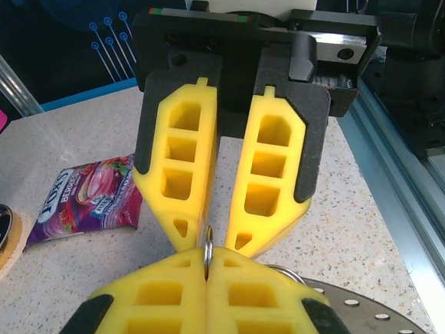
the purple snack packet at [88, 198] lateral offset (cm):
left 15
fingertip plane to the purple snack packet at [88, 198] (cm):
24
